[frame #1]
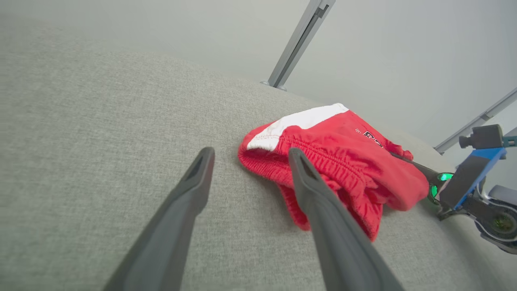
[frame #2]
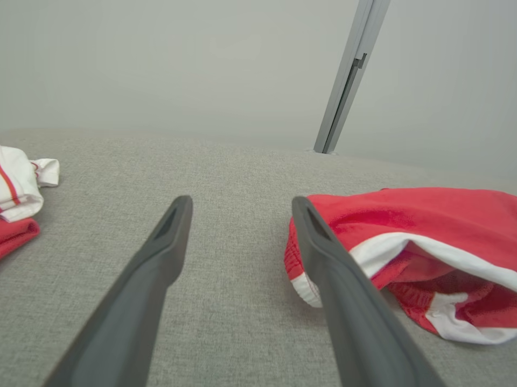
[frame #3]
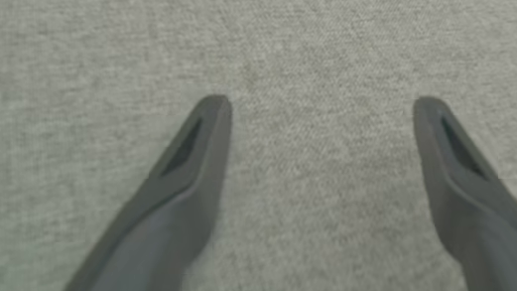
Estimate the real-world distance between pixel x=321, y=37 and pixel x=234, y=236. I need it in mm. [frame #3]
61 millimeters.
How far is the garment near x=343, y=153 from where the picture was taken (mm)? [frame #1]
161 millimeters.
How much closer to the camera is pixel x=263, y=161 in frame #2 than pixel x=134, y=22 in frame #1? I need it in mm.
99 millimeters.
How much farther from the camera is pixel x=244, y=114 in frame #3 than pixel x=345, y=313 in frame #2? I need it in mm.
51 millimeters.
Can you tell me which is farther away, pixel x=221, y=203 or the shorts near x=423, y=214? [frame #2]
Pixel x=221, y=203.
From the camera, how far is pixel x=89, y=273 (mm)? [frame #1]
92 millimeters.
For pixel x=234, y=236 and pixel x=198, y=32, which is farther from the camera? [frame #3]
Pixel x=198, y=32.
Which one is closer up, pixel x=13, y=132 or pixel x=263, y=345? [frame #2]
Pixel x=263, y=345.
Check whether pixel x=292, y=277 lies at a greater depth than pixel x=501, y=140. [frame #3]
No.
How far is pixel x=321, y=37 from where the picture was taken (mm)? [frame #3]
133 millimeters.
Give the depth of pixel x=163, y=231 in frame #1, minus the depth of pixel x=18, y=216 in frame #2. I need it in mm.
-128 millimeters.
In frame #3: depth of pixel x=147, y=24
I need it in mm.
128 millimeters.
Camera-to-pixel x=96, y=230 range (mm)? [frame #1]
104 millimeters.
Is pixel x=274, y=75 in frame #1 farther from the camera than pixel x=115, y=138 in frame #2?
Yes.
